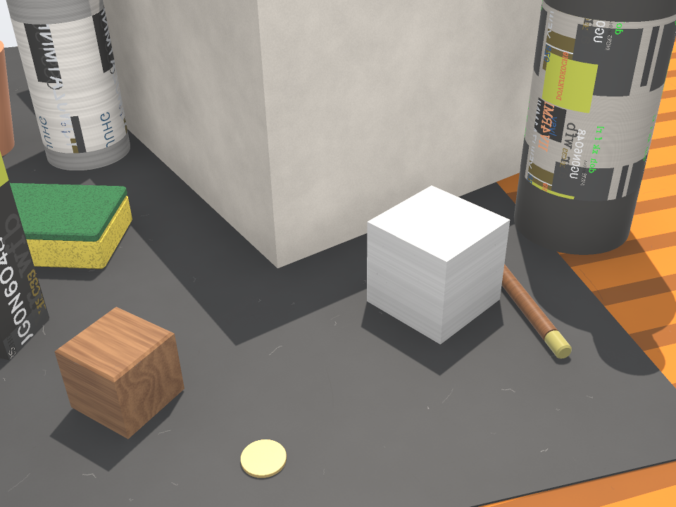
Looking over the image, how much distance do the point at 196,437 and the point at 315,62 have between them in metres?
0.211

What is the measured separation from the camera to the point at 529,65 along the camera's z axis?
0.534m

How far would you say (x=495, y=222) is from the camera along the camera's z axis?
0.423 metres

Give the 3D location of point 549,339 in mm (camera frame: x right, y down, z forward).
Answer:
(114, 46, 417)

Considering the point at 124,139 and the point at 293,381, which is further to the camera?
the point at 124,139

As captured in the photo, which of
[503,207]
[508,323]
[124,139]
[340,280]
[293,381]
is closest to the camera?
[293,381]

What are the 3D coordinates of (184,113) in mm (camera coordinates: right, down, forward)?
(-106, -96, 532)

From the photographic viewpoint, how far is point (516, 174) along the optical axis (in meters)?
0.584

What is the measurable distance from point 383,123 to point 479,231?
0.106 meters

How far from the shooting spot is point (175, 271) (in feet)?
1.596

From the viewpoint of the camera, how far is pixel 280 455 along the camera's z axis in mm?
360

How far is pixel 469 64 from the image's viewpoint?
50.0 cm

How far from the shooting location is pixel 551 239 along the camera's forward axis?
49.5cm

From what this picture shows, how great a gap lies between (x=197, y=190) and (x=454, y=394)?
263mm

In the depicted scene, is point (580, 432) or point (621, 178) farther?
point (621, 178)

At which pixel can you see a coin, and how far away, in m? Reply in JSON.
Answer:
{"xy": [263, 458], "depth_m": 0.359}

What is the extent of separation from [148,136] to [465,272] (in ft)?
1.046

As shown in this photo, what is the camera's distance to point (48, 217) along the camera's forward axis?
1.606ft
